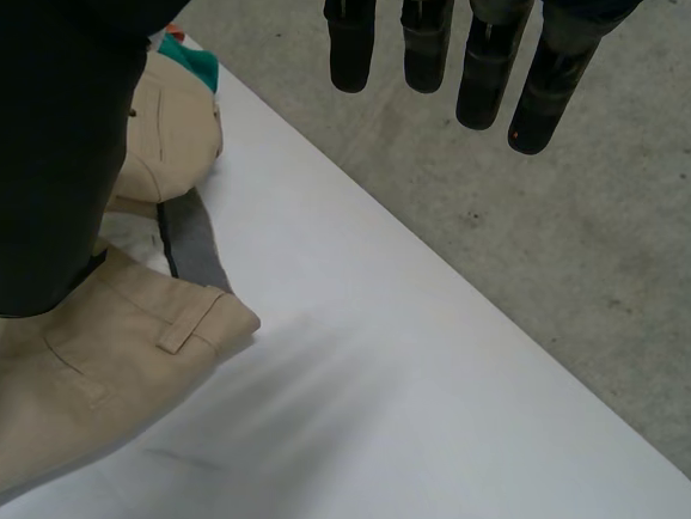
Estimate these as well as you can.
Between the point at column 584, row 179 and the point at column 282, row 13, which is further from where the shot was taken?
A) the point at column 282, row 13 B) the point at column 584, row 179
A)
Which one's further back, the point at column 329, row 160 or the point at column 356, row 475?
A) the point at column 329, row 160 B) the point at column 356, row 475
A)
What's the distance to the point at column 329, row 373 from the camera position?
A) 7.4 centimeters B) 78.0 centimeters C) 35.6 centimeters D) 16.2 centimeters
C)
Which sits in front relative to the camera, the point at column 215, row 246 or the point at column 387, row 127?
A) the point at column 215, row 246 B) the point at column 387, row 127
A)
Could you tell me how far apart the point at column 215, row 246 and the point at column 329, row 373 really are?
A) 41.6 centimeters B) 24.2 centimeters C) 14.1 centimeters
C)
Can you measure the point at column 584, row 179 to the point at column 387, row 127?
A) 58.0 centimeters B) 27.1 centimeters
B)
